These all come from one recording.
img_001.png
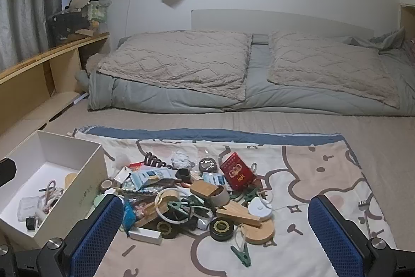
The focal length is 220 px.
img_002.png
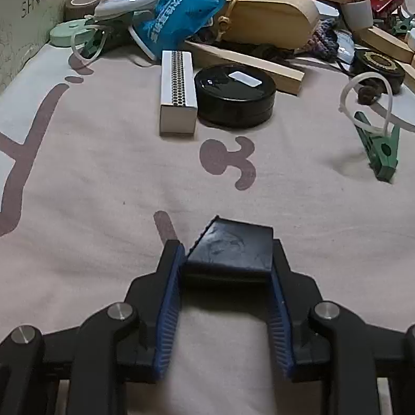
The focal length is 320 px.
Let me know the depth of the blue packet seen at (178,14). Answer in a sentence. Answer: The depth of the blue packet seen at (178,14) is 208 mm.
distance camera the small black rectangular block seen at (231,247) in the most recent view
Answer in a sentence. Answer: The camera sees the small black rectangular block seen at (231,247) in the most recent view at a depth of 102 mm.
